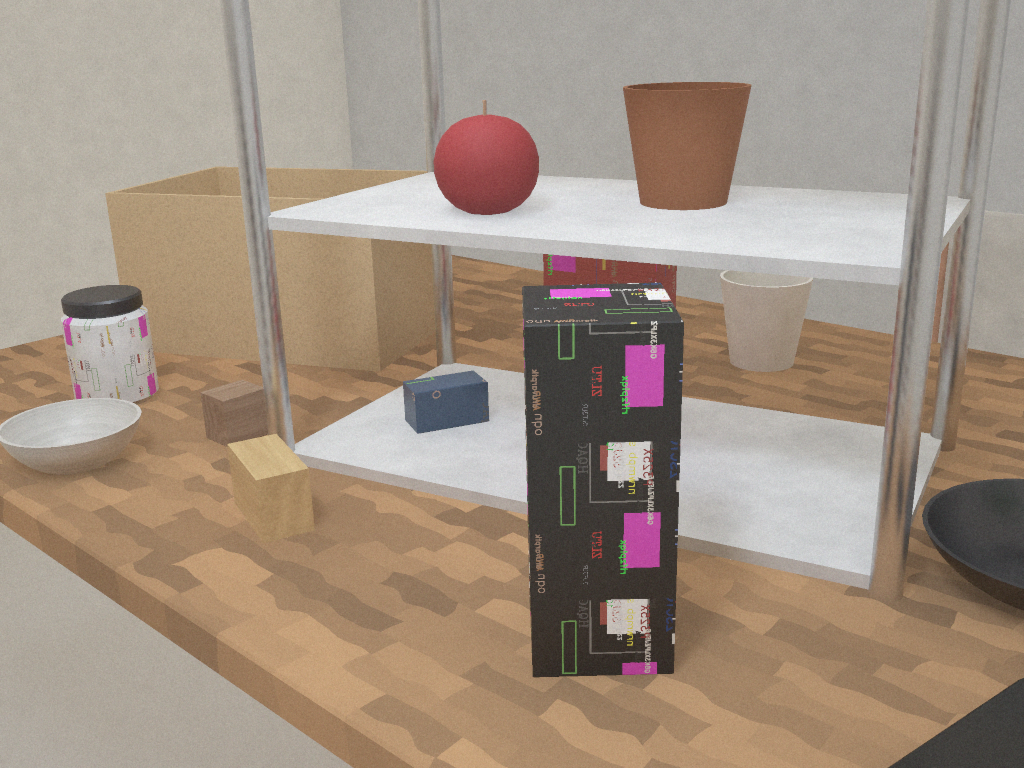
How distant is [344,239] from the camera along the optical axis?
100.5 cm

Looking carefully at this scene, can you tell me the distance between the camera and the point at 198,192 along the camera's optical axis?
1.22 metres

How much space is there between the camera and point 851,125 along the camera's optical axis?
2842 mm

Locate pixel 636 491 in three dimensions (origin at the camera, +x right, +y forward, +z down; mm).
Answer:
(62, 516, 53)

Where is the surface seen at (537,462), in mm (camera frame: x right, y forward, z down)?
(12, 510, 38)

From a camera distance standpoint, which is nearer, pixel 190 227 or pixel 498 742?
pixel 498 742

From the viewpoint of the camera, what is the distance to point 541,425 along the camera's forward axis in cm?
50.4

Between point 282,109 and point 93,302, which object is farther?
point 282,109

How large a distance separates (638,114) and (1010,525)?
36.9cm

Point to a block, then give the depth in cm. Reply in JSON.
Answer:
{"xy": [234, 412], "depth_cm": 85.9}

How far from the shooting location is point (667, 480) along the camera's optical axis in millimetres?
514

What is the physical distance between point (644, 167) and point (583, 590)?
0.34m

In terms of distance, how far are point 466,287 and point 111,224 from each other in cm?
45.0

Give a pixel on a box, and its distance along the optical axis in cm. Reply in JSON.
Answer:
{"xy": [602, 476], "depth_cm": 51.3}

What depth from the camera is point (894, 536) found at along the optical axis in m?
0.60

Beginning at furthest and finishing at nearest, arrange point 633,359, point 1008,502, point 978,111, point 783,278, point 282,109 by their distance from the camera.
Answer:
point 282,109 → point 783,278 → point 978,111 → point 1008,502 → point 633,359

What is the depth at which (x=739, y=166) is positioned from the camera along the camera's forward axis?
310.9 centimetres

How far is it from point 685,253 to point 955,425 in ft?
1.08

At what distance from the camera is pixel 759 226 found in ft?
2.23
